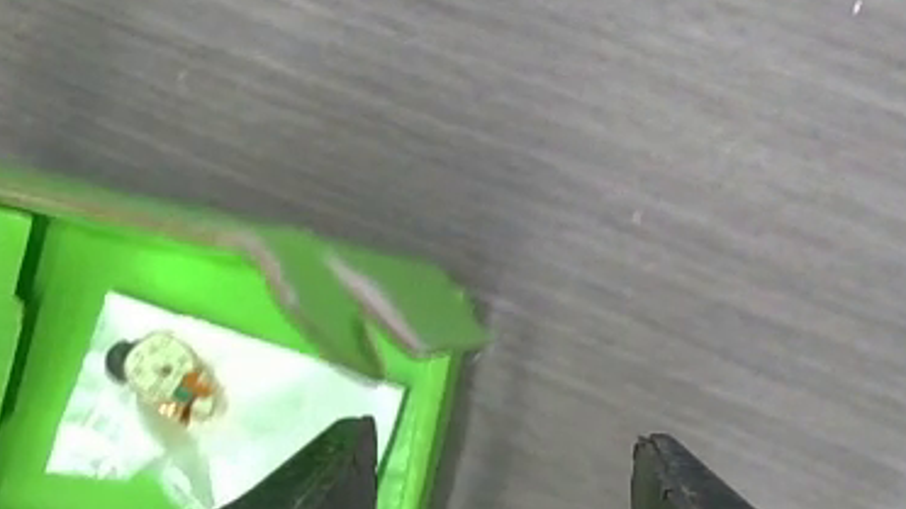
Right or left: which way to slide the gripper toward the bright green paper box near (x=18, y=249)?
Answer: My answer: left.
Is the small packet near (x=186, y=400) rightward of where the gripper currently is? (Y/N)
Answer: N
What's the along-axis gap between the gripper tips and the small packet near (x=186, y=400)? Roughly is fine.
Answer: The small packet near (x=186, y=400) is 5 centimetres ahead.
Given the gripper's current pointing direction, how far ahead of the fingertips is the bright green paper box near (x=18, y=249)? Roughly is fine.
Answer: Still 7 centimetres.
